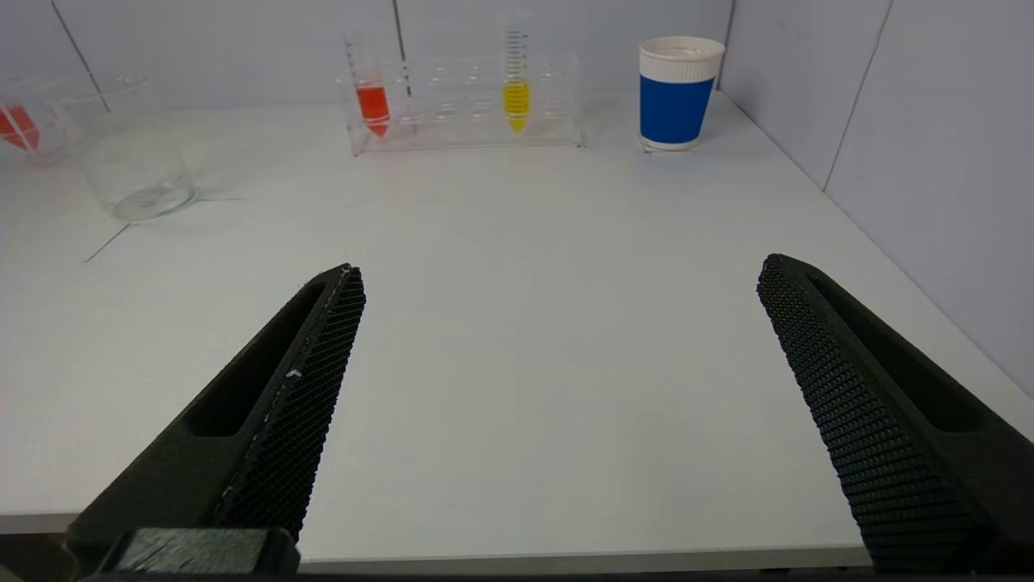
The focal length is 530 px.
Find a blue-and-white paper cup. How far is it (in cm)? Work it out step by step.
Position in the image: (680, 59)
Endpoints: (682, 36), (682, 149)
Apparent size = 149 - 36 = 113 px
True size ~ 10.7 cm
Distance = focal length * true size / apparent size = 530 * 10.7 / 113 = 50.2 cm
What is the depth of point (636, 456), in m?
0.248
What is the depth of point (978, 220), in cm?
29.5
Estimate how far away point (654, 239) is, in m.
0.396
